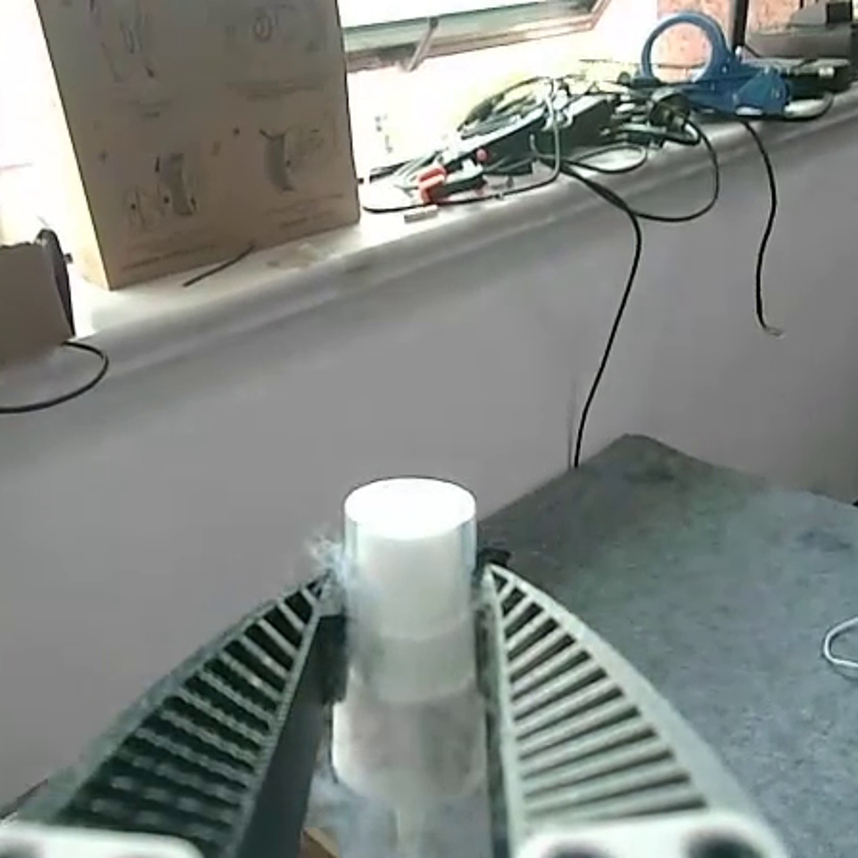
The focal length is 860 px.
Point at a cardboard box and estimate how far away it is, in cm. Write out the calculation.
Location: (203, 106)
Endpoints: (54, 145), (349, 129)
Size in pixels = √((349 − 54)² + (145 − 129)²) = 295 px
Actual size ≈ 19.1 cm
Depth = focal length × actual size / size in pixels = 860 × 19.1 / 295 = 55.7 cm
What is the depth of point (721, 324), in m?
0.881
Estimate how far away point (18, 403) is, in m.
0.419
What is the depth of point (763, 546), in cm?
64.8
